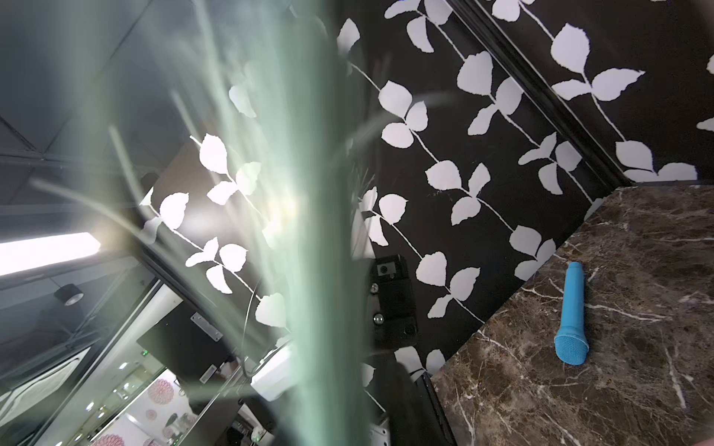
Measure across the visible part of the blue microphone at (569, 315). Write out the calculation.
Real size ≈ 19.7 cm
Edges: (566, 272), (573, 365)
Size in pixels = √((573 - 566)² + (365 - 272)²) = 93 px
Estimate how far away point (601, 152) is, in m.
0.65
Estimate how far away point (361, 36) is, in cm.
64.4
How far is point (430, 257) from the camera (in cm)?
71.8
